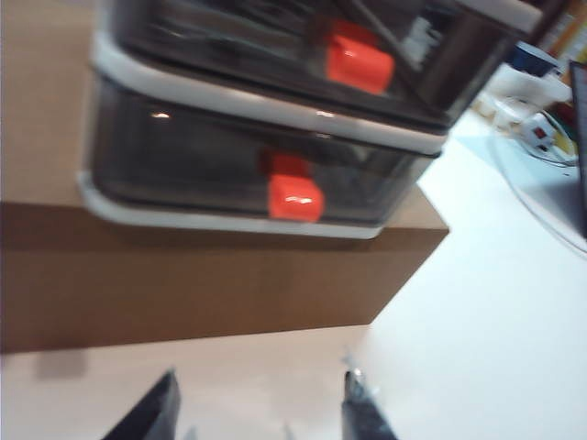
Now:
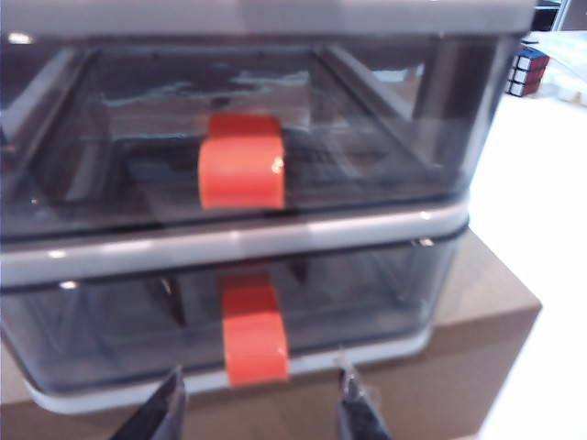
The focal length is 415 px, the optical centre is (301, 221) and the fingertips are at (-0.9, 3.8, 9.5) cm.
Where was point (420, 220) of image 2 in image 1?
[423, 138]
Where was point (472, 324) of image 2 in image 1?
[406, 232]
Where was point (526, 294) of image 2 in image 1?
[441, 222]
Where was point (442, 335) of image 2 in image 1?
[385, 234]
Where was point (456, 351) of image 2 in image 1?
[390, 248]
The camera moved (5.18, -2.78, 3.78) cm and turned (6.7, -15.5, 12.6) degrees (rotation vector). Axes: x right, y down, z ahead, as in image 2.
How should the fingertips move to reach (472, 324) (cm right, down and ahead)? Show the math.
Match in image 1: (406, 232)
Lens distortion: small
Without the rotation = (406, 232) rotated by (-6.7, 15.5, -12.6) degrees = (544, 245)
Parallax in y = 245 − 324 = -79 px
Pixels from centre = 245 − 221 = 24 px
Depth = (focal length × move down − pixels from centre × move ahead) ÷ parallax = (415 × (-2.78) − 24 × 3.78) ÷ (-79) = (-1153.7 − 90.72) ÷ (-79) = -1244.42 ÷ (-79) = 15.8 cm
Right of the camera = (x − centre x) × depth ÷ focal length = (472 − 301) × 15.8 ÷ 415 = 6.5 cm
Down from the camera = (y − centre y) × depth ÷ focal length = (324 − 221) × 15.8 ÷ 415 = 3.9 cm
Offset = (right, down, depth) − fingertips = (6.5, 3.9, 15.8) − (-0.9, 3.8, 9.5) = (7.4, 0.1, 6.3) cm
Between the fingers? no
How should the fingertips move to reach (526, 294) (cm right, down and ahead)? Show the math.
Match in image 1: (441, 222)
Lens distortion: small
Without the rotation = (441, 222) rotated by (-6.7, 15.5, -12.6) degrees = (584, 225)
Parallax in y = 225 − 294 = -69 px
Pixels from centre = 225 − 221 = 4 px
Depth = (focal length × move down − pixels from centre × move ahead) ÷ parallax = (415 × (-2.78) − 4 × 3.78) ÷ (-69) = (-1153.7 − 15.12) ÷ (-69) = -1168.82 ÷ (-69) = 16.9 cm
Right of the camera = (x − centre x) × depth ÷ focal length = (526 − 301) × 16.9 ÷ 415 = 9.2 cm
Down from the camera = (y − centre y) × depth ÷ focal length = (294 − 221) × 16.9 ÷ 415 = 3.0 cm
Offset = (right, down, depth) − fingertips = (9.2, 3.0, 16.9) − (-0.9, 3.8, 9.5) = (10.1, -0.8, 7.4) cm
Between the fingers? no
